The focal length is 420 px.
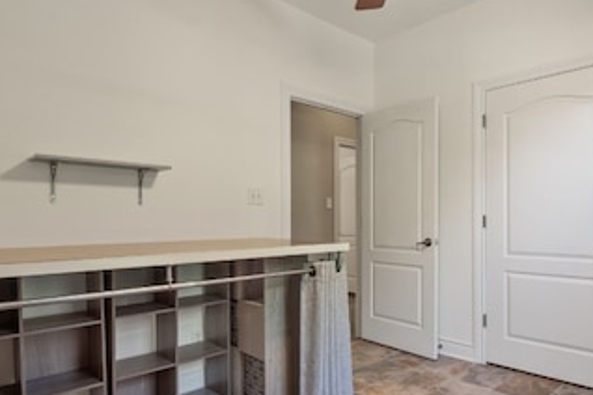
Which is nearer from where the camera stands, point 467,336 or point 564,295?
point 564,295

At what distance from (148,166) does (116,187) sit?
0.66 ft

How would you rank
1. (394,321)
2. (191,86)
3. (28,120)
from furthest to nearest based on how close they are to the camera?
(394,321) > (191,86) > (28,120)

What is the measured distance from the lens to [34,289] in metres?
2.25

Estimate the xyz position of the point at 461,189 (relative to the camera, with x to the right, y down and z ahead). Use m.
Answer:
(1.28, -0.06, 3.04)

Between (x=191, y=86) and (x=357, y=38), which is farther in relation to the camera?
(x=357, y=38)

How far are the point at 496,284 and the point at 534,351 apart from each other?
1.68 feet

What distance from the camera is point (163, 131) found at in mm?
2714

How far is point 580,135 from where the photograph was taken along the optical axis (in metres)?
2.42

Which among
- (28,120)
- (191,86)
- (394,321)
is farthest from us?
(394,321)

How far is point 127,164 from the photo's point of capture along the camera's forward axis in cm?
242

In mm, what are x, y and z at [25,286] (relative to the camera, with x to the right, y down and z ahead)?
(-1233, 432, 2211)

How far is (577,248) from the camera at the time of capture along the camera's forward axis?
7.90ft

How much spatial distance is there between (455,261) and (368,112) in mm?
1524

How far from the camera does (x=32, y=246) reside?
226 cm

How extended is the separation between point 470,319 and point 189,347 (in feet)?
6.47

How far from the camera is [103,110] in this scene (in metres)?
2.51

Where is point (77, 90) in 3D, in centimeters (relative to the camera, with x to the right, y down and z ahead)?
(-109, -54, 245)

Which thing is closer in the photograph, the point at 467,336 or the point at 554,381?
the point at 554,381

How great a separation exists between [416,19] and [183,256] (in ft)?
8.82

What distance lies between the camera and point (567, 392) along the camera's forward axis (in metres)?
2.31

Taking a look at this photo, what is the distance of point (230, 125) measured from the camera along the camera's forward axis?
299 cm

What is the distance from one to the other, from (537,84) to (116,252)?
2.66 metres
